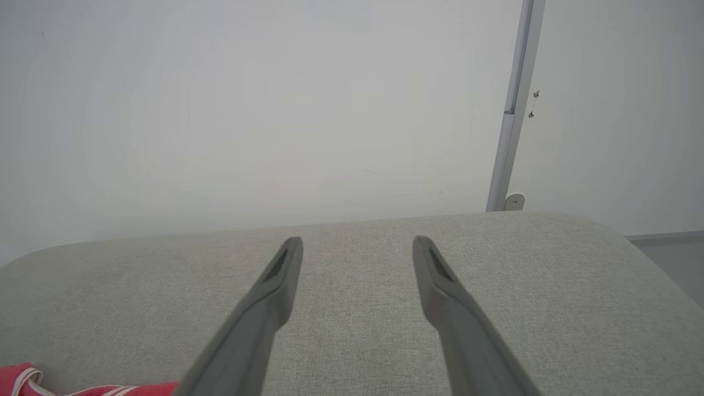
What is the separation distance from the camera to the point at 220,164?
1.775 ft

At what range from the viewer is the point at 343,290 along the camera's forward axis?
31.9cm

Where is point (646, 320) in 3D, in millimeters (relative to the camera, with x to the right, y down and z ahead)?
(295, 126, 258)

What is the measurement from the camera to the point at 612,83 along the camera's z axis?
517 millimetres

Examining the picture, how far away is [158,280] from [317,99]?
37.0cm

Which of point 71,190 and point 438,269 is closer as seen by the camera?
point 438,269

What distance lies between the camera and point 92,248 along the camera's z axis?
1.557ft

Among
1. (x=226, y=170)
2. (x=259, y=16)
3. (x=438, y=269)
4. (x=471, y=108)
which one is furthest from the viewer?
(x=226, y=170)

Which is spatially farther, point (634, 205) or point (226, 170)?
point (634, 205)

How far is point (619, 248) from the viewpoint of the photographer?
348 millimetres

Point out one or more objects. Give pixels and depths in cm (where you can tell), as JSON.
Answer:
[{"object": "white wall", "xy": [247, 110], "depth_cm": 48.9}, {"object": "grey cushion", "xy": [495, 307], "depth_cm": 28.2}, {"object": "grey metal post", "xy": [515, 104], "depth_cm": 53.7}, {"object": "garment", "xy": [16, 379]}]

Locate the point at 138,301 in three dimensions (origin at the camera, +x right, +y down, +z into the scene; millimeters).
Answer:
(-270, 135, 339)

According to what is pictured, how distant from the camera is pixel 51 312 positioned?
345mm

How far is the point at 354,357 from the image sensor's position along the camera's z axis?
252mm

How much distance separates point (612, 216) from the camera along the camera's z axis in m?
0.678

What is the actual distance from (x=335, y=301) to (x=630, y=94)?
701 mm

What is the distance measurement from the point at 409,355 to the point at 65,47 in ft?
2.259

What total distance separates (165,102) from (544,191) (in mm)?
821
